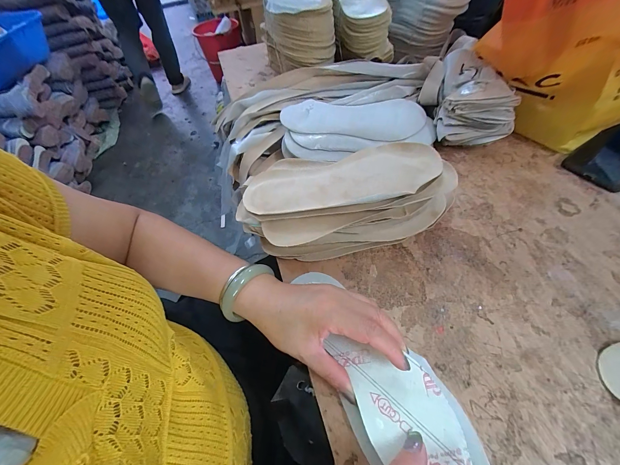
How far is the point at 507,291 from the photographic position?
300 mm

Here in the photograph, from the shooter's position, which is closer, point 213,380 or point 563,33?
point 213,380

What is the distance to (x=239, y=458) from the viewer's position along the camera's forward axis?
10.07 inches

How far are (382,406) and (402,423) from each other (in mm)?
20

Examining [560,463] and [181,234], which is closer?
[560,463]

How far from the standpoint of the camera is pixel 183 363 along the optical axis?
26.3cm

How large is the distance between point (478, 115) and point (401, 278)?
0.912ft

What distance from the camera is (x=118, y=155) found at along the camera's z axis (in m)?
1.683

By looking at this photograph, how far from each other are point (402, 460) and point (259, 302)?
0.548ft

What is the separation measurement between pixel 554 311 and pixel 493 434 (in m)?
0.150

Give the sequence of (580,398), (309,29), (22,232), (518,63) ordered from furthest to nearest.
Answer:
1. (309,29)
2. (518,63)
3. (580,398)
4. (22,232)

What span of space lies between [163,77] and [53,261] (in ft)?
9.017

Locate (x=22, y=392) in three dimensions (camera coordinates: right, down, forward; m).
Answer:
(-0.149, 0.083, 0.136)

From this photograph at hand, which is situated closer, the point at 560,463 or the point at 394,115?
the point at 560,463

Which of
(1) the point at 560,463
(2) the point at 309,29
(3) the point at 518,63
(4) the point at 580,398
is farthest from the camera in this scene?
(2) the point at 309,29

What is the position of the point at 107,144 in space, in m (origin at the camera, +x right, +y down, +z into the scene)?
(-1.351, -0.583, 1.744)

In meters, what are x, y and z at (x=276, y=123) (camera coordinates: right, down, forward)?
(-0.056, -0.185, 0.444)

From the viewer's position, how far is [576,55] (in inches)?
12.86

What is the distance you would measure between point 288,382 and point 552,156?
0.894 meters

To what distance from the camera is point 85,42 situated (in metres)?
1.784

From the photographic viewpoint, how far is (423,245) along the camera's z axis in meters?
0.340

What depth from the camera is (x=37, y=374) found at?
0.143 meters

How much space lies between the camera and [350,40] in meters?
0.497
